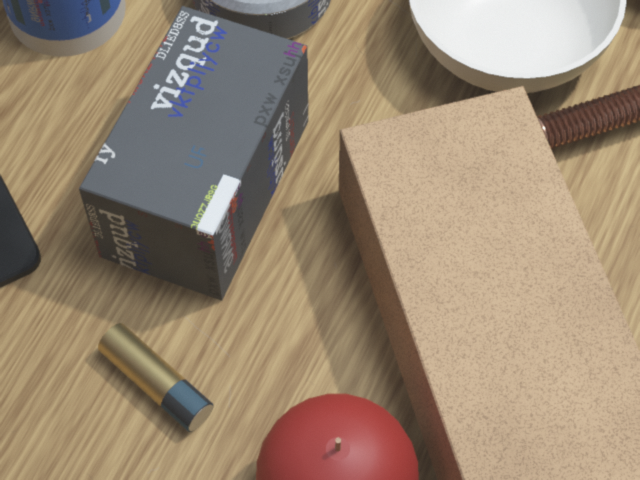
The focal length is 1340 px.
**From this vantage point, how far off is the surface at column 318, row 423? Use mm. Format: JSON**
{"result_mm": 597}

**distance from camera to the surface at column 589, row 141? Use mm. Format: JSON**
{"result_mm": 751}

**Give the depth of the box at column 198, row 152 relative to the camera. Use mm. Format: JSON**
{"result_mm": 663}

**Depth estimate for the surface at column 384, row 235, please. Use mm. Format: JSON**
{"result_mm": 652}

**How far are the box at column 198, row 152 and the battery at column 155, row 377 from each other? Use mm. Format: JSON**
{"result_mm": 113}

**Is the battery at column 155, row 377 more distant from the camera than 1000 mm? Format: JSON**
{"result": false}

